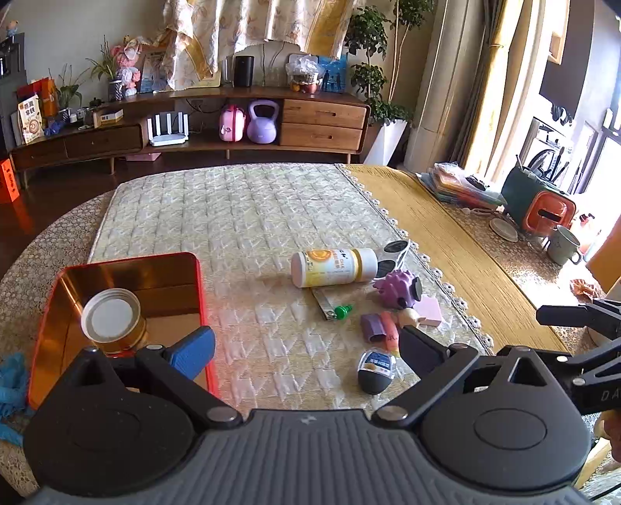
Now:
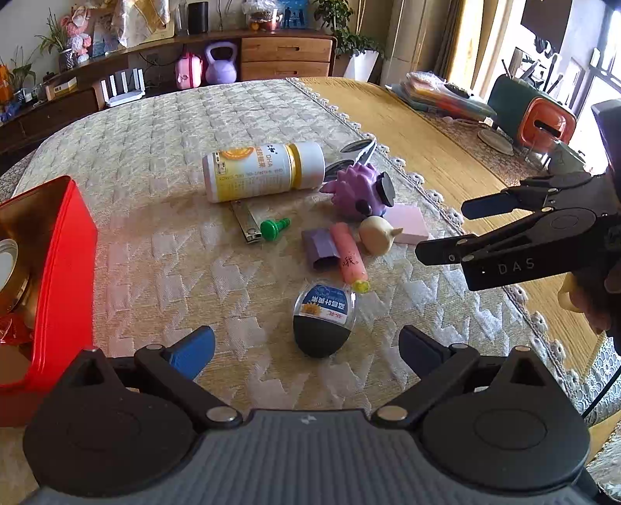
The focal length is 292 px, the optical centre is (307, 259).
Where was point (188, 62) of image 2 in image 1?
[232, 115]
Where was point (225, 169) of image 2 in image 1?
[313, 267]
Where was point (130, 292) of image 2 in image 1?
[244, 347]
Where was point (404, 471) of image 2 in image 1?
on the gripper
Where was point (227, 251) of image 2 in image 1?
[312, 324]
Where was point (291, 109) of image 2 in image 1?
[343, 202]
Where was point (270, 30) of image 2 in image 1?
[310, 92]
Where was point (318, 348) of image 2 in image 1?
[373, 390]
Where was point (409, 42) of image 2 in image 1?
[436, 113]
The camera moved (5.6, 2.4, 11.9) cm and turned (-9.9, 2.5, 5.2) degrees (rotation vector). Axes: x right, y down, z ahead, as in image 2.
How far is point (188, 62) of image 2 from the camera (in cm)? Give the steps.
In image 1: (232, 115)
Lens distortion: too large to triangulate
Estimated depth ~ 117.7 cm
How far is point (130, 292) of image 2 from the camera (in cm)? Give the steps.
In image 1: (244, 347)
Lens distortion: too large to triangulate
Estimated depth ~ 18.6 cm
